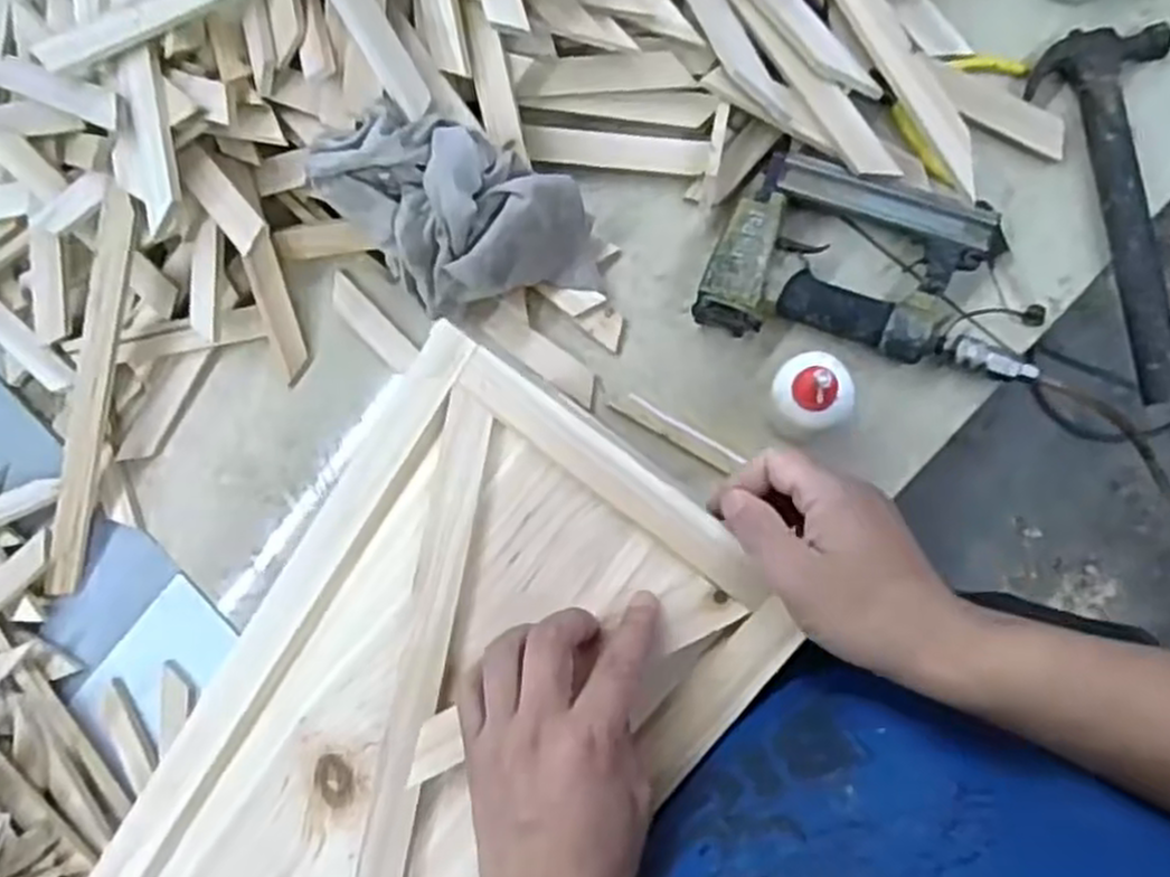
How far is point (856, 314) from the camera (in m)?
0.626
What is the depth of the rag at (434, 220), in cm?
65.3
